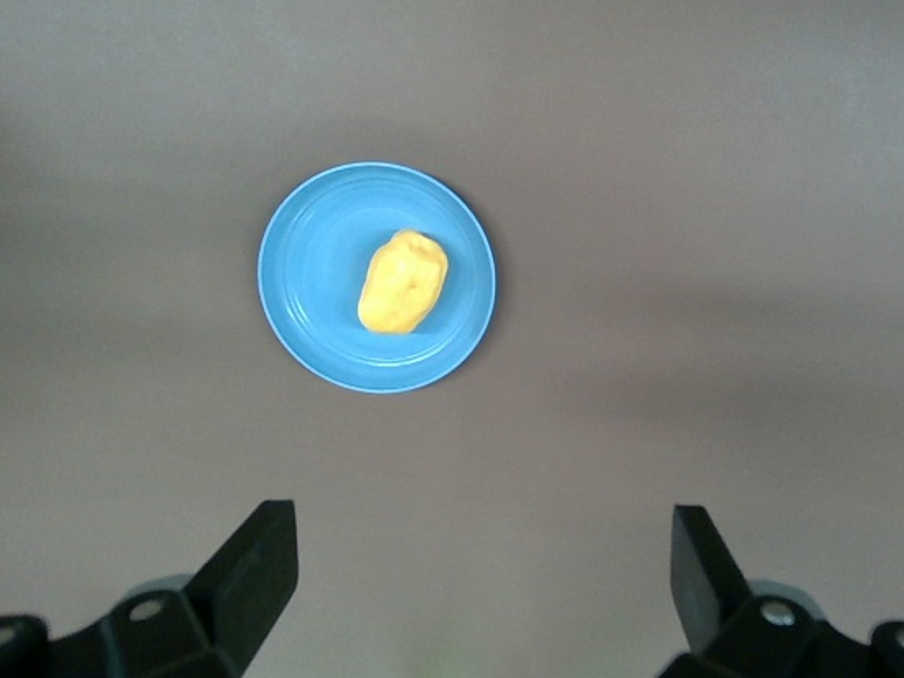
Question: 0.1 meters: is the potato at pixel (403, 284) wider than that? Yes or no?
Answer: No.

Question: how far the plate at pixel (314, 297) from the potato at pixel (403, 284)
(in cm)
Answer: 10.2 centimeters.

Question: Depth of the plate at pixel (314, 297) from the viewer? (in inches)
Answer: 21.8 inches.

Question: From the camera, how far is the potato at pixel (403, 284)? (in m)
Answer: 0.503 meters.

